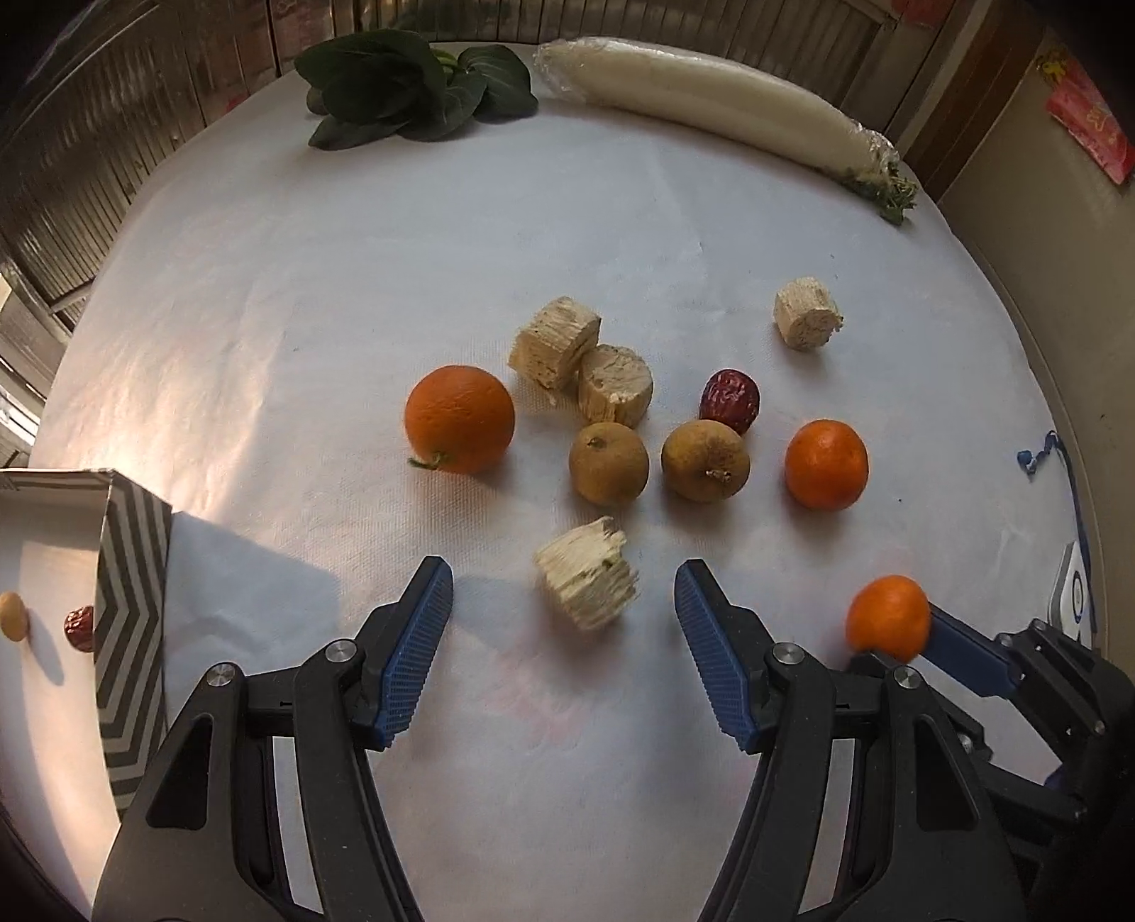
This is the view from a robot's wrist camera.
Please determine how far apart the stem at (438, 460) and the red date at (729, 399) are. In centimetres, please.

9.7

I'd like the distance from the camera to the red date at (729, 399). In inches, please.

5.6

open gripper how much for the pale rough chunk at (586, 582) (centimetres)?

2.1

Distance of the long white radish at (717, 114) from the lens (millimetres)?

231

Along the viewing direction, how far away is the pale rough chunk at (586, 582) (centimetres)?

10.4

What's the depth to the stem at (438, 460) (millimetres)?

117

